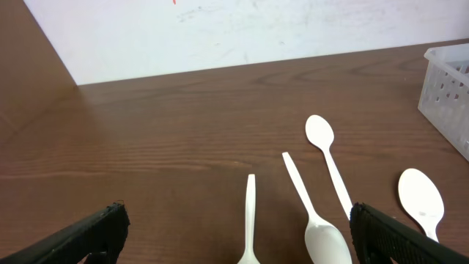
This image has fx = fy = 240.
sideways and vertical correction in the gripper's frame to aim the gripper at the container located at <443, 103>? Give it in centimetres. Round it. 27 cm right, 3 cm down.
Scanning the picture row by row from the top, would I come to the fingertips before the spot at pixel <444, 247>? Yes.
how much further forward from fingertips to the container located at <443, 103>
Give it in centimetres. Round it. 22 cm.
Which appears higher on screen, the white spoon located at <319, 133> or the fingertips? The white spoon located at <319, 133>.
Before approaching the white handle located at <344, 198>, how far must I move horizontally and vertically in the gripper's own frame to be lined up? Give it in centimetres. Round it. 12 cm right, 11 cm down.
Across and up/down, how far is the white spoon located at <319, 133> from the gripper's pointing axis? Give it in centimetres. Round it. 12 cm right, 8 cm down.
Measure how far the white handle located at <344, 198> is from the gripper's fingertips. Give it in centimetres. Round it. 21 cm.
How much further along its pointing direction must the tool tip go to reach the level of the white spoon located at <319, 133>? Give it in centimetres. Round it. 24 cm.
